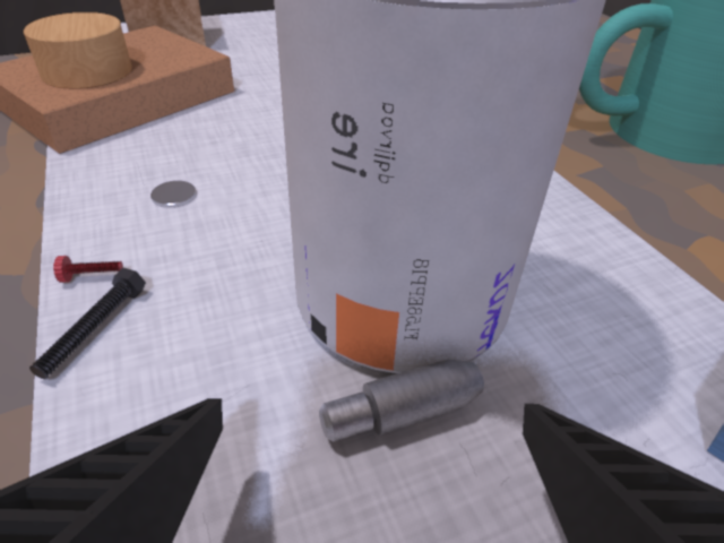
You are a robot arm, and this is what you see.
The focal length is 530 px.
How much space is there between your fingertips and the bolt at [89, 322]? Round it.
4 in

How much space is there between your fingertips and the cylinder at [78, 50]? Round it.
9 in

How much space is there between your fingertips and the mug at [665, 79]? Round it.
9 in

